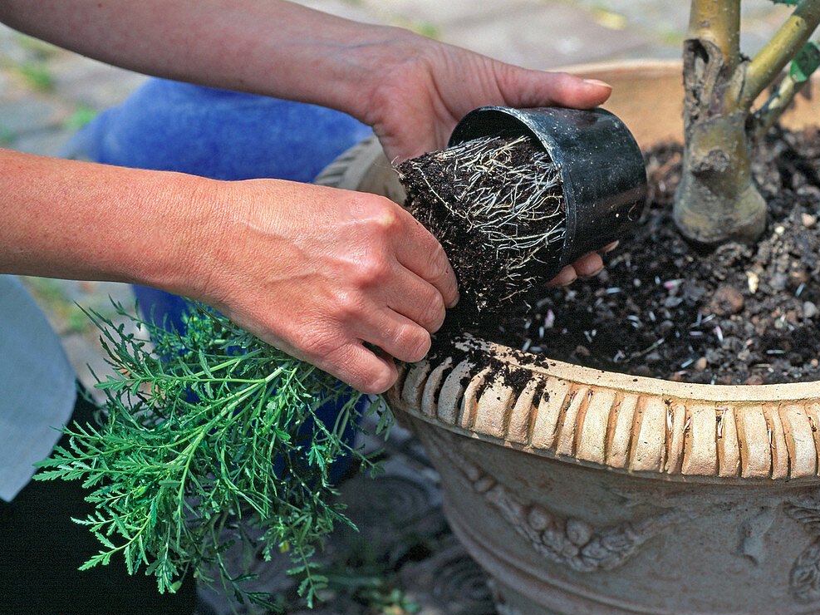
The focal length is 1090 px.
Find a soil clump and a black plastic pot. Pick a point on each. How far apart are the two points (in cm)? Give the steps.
Soil clump: pixel (490, 215), depth ≈ 46.8 cm
Black plastic pot: pixel (581, 167), depth ≈ 47.8 cm
Gap across the image ≈ 4.6 cm
Depth gap = 47.8 - 46.8 = 1.0 cm
Distance = √(gap across the image² + depth gap²) = √(4.6² + 1.0²) = 4.7 cm
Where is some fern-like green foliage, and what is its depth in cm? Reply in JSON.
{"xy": [209, 452], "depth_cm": 46.8}
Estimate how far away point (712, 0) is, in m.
0.543
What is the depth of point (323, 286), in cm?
43.1
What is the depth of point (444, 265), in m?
0.461
